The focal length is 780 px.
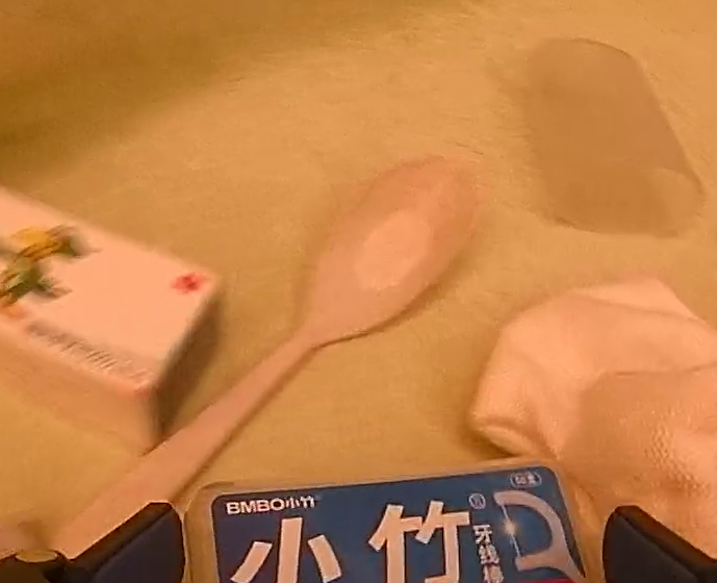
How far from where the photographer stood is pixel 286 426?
0.625ft

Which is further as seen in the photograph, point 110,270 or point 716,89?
point 716,89

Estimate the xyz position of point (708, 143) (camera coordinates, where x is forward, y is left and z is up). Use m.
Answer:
(0.302, -0.148, 0.064)

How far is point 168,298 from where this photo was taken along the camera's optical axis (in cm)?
17.7

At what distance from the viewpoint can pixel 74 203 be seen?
0.23 m

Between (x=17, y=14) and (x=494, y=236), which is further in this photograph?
(x=494, y=236)

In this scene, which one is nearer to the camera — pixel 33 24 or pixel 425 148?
pixel 33 24

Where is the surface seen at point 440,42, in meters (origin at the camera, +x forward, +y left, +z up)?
(0.306, -0.033, 0.103)

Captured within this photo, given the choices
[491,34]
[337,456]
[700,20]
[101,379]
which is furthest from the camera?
[700,20]

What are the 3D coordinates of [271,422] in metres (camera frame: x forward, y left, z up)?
(0.190, 0.022, -0.033)

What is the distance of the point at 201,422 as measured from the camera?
184 millimetres

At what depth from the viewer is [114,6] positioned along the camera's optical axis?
0.697ft

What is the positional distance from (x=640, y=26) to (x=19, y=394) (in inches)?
12.84

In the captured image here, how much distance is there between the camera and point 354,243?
0.716 feet

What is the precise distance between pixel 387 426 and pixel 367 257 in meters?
0.05

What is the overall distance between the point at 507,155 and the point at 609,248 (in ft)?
0.16

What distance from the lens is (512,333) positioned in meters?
0.20

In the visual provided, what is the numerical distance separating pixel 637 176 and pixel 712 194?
38 mm

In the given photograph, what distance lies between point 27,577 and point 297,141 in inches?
7.54

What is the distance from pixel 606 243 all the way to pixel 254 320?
0.12 metres

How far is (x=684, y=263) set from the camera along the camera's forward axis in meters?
0.25

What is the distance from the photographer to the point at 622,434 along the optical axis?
168 millimetres

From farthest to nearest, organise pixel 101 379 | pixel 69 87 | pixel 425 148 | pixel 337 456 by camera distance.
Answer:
pixel 425 148, pixel 69 87, pixel 337 456, pixel 101 379
